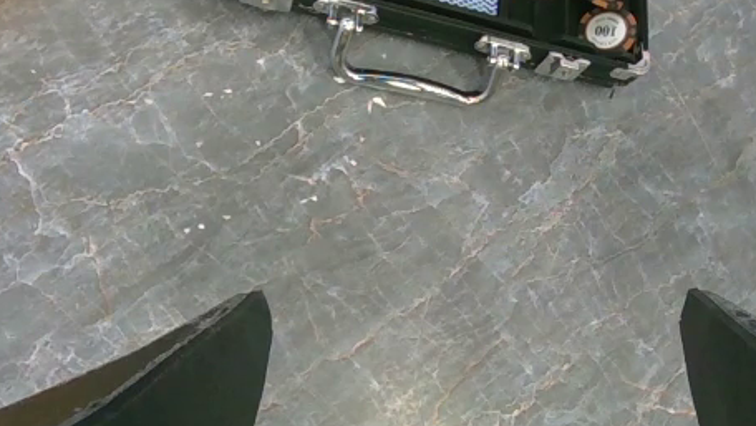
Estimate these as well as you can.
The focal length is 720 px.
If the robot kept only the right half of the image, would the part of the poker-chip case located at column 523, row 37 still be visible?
Yes.
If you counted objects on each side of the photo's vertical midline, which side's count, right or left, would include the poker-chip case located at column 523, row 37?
Right.
